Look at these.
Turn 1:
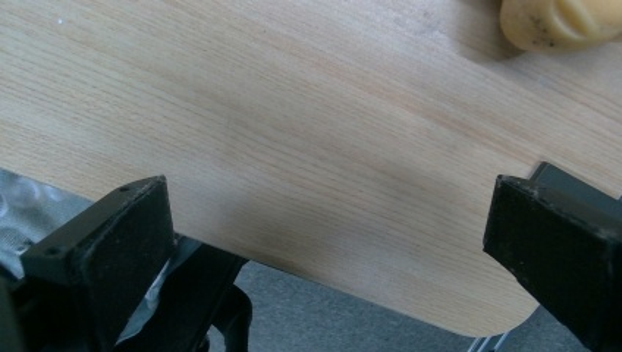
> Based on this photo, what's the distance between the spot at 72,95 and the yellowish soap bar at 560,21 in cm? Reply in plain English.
Taking depth into account, the spot at 72,95 and the yellowish soap bar at 560,21 are 15.5 centimetres apart.
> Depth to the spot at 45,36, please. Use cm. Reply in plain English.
Looking through the camera, the spot at 45,36 is about 10.8 centimetres away.
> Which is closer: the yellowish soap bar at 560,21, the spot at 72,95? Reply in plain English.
Weighing the yellowish soap bar at 560,21 against the spot at 72,95 for camera distance, the nearer is the yellowish soap bar at 560,21.
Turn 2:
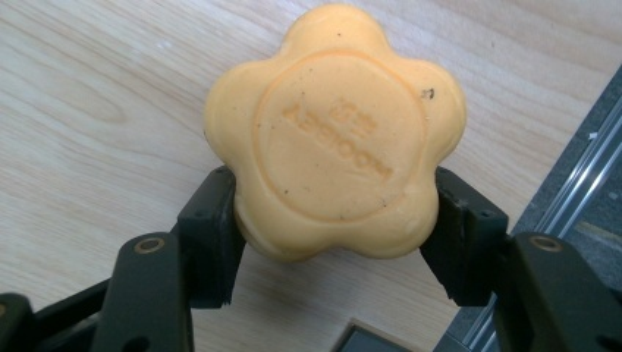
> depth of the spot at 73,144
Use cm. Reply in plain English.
In this image, the depth of the spot at 73,144 is roughly 11.2 centimetres.
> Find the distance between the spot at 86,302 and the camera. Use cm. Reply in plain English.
Along the camera's viewing axis, the spot at 86,302 is 6.3 centimetres out.
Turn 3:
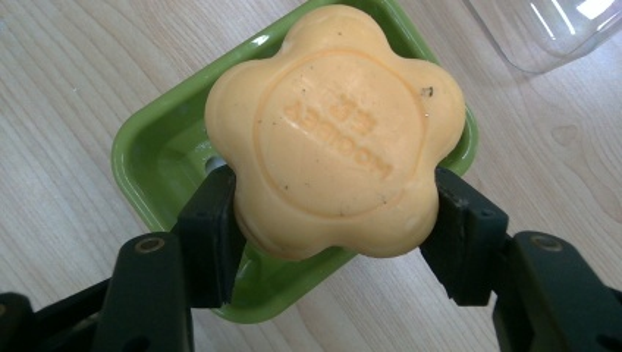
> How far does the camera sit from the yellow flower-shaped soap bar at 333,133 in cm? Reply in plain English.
In this image, the depth of the yellow flower-shaped soap bar at 333,133 is roughly 6.7 centimetres.
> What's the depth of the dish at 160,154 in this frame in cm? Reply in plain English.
The distance from the camera to the dish at 160,154 is 13.0 centimetres.
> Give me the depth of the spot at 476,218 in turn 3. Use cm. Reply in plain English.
Measured from the camera, the spot at 476,218 in turn 3 is 7.0 centimetres away.
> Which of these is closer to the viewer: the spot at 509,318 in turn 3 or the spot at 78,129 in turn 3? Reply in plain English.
Of the spot at 78,129 in turn 3 and the spot at 509,318 in turn 3, the one nearer the lens is the spot at 509,318 in turn 3.
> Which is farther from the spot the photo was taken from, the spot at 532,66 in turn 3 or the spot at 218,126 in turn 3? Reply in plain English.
Of the spot at 532,66 in turn 3 and the spot at 218,126 in turn 3, the one farther from the camera is the spot at 532,66 in turn 3.
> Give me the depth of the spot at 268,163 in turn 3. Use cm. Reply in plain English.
Seen from the camera, the spot at 268,163 in turn 3 lies at a depth of 6.9 centimetres.
